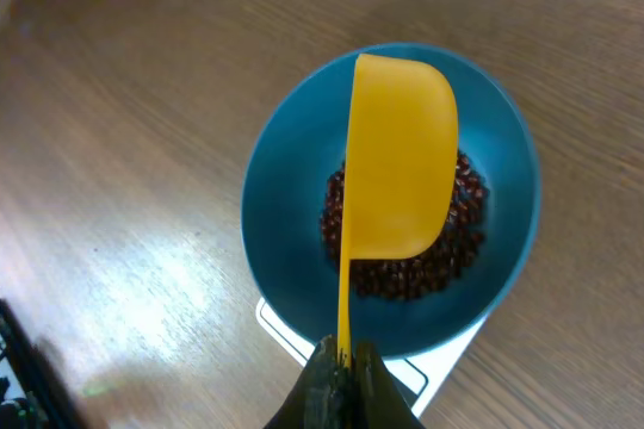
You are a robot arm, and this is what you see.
distance from fingertips to the scale at [419, 371]: 7.3 inches
the bowl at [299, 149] offset from the gripper tips along pointing direction: 7.3 inches
tool tip to the yellow scoop along axis: 1.4 inches
